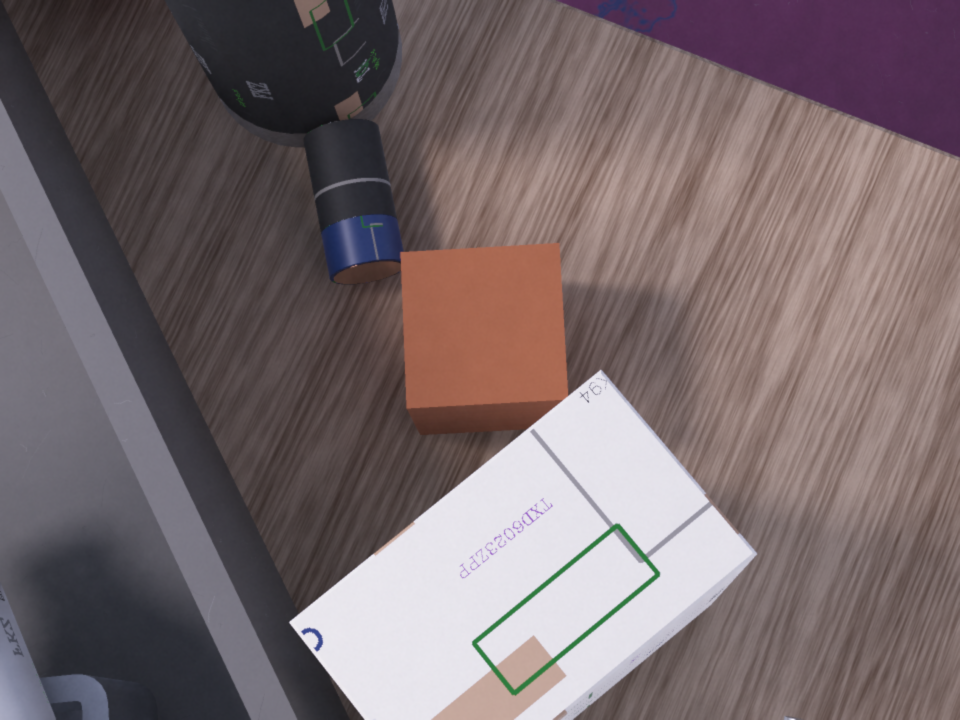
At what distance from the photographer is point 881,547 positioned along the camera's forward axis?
602 mm

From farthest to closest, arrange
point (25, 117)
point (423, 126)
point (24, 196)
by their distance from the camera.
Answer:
point (423, 126) > point (25, 117) > point (24, 196)

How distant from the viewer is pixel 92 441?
0.620 m

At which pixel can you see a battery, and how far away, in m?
(354, 201), 0.608 m

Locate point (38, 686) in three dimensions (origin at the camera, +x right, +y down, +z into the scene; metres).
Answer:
(-0.123, 0.091, 0.517)

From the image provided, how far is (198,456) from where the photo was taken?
55.6cm

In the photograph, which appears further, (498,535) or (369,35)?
(369,35)

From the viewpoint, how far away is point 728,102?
636mm

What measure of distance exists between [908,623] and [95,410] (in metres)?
0.277

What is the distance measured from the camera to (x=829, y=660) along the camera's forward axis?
0.595 m

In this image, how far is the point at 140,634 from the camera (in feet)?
1.988

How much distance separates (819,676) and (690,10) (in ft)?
3.121

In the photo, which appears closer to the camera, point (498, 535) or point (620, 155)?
point (498, 535)

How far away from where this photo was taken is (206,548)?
19.39 inches

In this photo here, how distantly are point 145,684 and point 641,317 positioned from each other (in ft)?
0.667

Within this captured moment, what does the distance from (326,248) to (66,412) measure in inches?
4.10

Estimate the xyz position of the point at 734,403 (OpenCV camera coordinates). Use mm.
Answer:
(84, 14, 614)

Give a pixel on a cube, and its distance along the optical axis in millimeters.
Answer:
(483,337), 572 millimeters

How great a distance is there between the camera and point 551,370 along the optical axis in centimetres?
56.9
